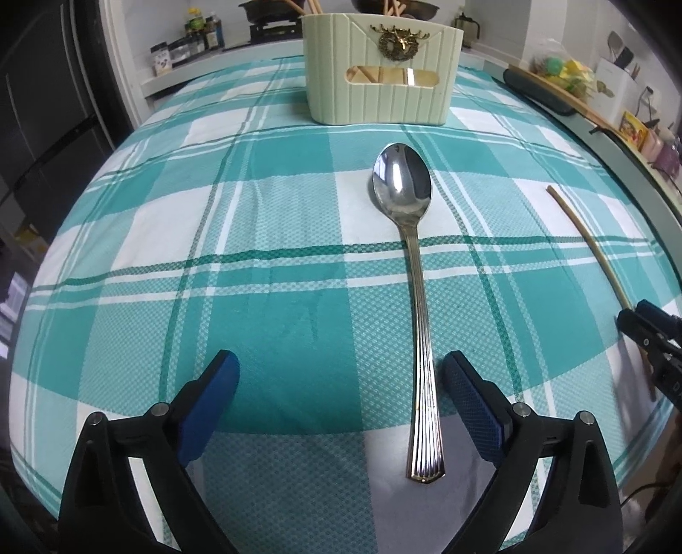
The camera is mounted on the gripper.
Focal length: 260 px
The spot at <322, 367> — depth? Roughly 11.1 centimeters from the viewpoint.
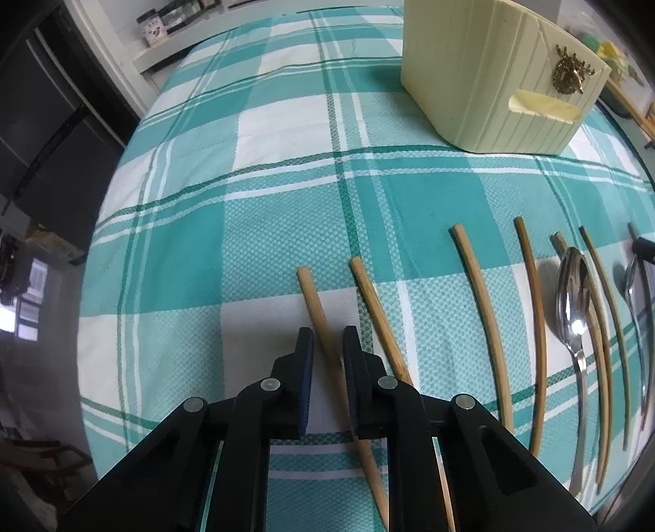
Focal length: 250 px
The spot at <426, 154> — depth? Roughly 15.5 centimeters from the viewpoint.
